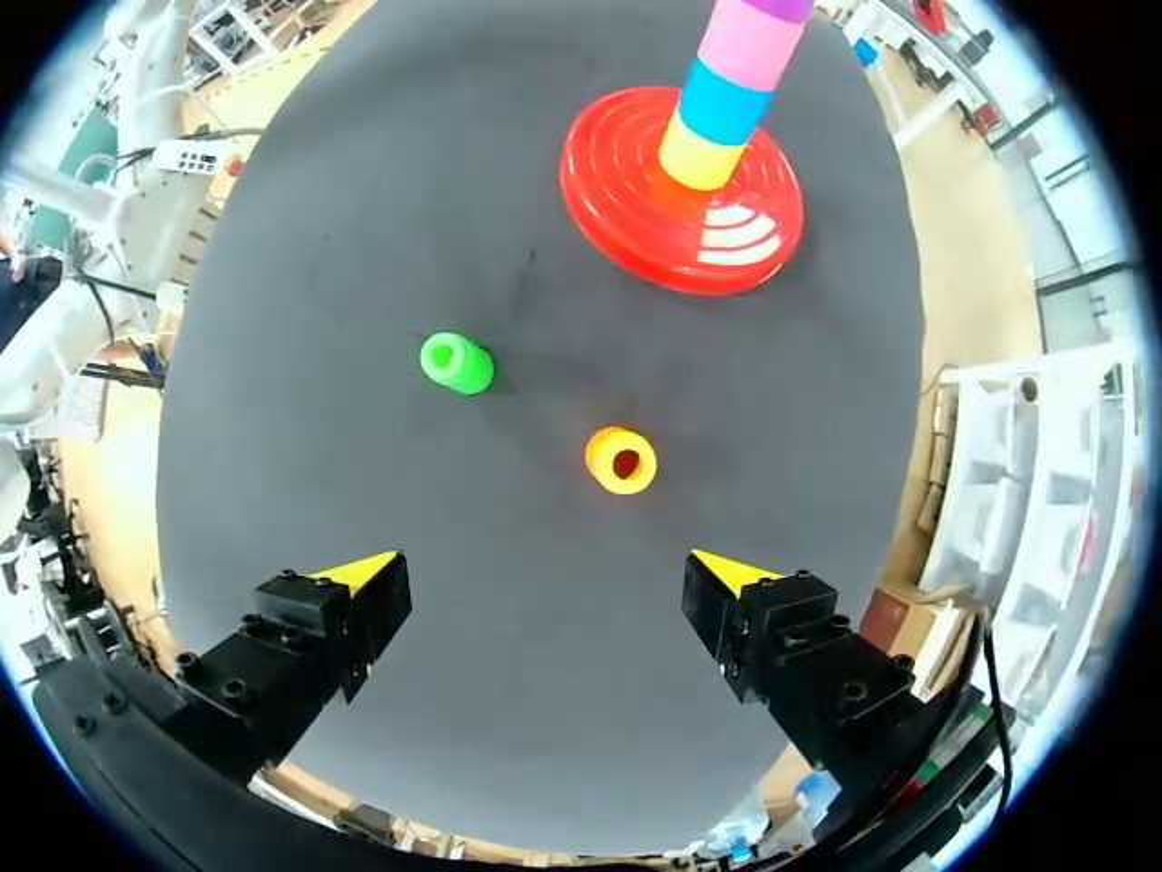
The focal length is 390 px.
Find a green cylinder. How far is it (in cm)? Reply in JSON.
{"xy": [454, 362], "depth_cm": 16.8}
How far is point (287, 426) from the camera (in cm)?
23.4
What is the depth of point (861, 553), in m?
0.210
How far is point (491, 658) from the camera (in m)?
0.224
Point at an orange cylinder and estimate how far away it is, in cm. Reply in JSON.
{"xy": [620, 455], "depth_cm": 17.0}
